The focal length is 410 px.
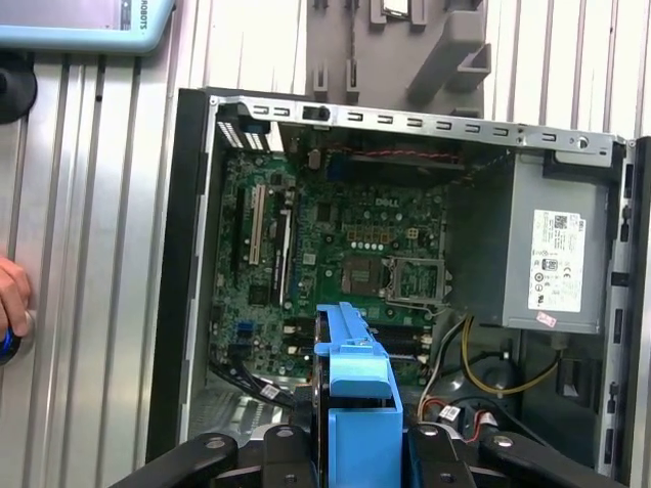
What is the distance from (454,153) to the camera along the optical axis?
1.041 feet

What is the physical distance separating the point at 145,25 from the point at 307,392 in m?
0.441

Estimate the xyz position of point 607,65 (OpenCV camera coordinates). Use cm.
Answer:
(34.2, -21.6, 49.3)

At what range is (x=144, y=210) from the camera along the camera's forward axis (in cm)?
46.0

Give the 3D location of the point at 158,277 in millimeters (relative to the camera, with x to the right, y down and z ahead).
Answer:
(-191, 38, 460)

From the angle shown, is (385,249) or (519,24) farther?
(519,24)

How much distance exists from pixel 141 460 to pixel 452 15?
54.7cm

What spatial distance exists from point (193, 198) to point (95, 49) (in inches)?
11.01

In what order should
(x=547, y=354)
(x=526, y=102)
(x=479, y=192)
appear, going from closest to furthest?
(x=479, y=192)
(x=547, y=354)
(x=526, y=102)

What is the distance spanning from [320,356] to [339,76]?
1.309ft

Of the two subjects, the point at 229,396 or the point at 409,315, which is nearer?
the point at 229,396

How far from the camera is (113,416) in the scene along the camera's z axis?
0.451m

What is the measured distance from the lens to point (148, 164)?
0.462 meters

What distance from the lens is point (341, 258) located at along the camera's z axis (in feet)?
1.473

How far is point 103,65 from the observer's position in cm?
46.5

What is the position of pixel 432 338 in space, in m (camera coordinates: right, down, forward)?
(0.115, 0.102, 0.438)

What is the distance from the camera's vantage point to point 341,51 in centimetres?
46.6

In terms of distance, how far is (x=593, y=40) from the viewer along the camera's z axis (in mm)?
493

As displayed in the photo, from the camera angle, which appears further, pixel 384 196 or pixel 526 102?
pixel 526 102

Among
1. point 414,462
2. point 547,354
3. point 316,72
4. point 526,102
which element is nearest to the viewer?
point 414,462

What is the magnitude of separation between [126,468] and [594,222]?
0.531 meters

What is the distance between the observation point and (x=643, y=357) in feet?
0.992

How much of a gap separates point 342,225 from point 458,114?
0.172 m
